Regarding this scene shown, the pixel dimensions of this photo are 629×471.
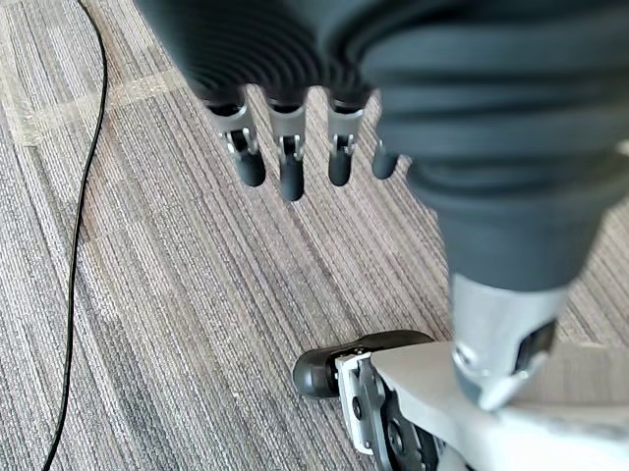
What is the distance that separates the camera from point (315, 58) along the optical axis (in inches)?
2.60

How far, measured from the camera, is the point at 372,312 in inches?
16.93

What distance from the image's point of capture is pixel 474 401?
0.11 meters

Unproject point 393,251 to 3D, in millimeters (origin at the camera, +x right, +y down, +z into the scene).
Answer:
(109, 12, 458)

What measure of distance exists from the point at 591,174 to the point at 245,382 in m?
0.43

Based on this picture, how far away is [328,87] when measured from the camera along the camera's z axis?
3.22 inches

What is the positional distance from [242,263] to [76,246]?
0.23 metres

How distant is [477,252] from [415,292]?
404mm

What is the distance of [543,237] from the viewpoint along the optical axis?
51mm

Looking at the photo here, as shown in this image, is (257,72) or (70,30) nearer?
(257,72)

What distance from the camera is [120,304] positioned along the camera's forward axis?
409mm

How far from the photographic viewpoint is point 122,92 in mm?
475

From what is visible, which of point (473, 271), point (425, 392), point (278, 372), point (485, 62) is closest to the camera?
point (485, 62)

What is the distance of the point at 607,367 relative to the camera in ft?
0.35

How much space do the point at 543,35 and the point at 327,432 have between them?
1.446 feet

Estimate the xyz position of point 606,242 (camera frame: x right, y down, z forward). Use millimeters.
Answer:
(476, -2, 498)

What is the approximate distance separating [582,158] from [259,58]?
2.54 inches

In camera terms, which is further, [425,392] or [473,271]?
[425,392]

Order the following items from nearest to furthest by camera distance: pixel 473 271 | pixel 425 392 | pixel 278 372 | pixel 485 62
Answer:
1. pixel 485 62
2. pixel 473 271
3. pixel 425 392
4. pixel 278 372

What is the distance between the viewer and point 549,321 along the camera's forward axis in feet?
0.23

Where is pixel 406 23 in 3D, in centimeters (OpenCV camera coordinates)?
(1.2, -3.3, 4.4)

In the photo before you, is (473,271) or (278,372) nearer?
(473,271)

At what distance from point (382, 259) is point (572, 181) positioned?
41.2cm
